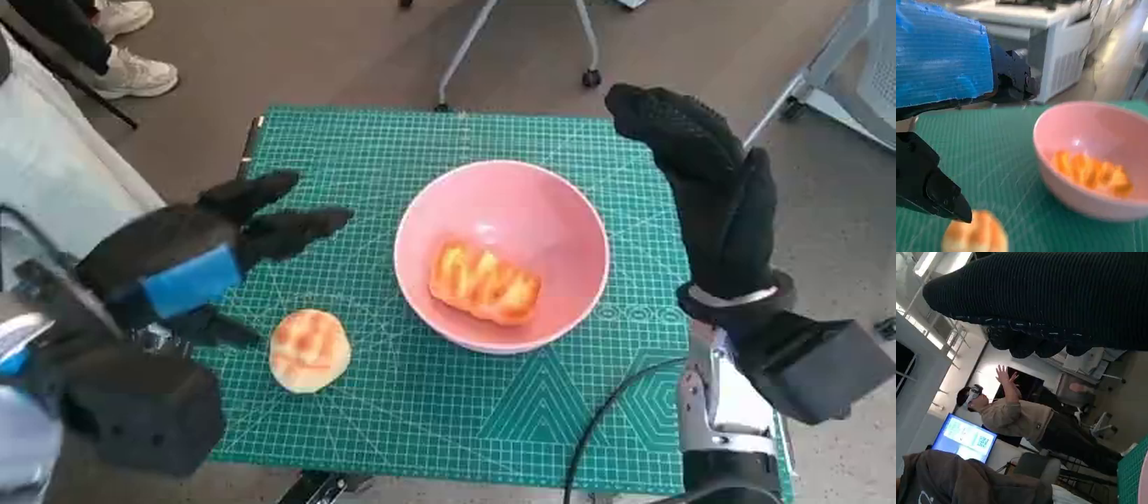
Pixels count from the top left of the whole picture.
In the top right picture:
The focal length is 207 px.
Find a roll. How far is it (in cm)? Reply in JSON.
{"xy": [975, 239], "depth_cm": 21.6}
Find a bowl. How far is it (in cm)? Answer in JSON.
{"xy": [1100, 136], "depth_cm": 34.4}
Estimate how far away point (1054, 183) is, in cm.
23.6
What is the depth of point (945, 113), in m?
0.485
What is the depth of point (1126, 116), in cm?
32.3
